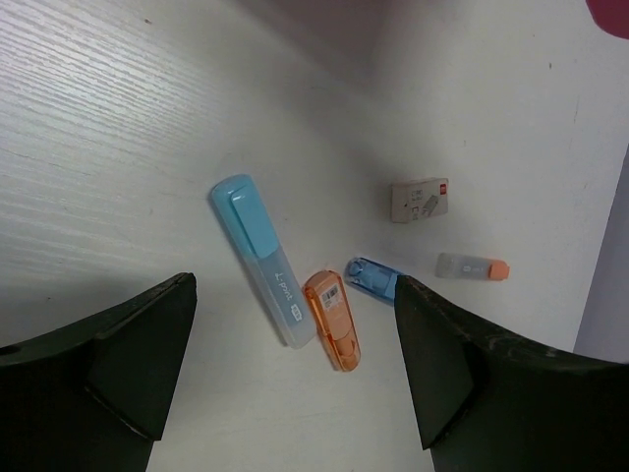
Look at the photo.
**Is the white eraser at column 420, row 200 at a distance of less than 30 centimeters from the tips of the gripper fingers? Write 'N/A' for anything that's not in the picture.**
yes

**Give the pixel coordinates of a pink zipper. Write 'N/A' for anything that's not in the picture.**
N/A

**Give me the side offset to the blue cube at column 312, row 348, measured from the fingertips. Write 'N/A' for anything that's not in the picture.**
N/A

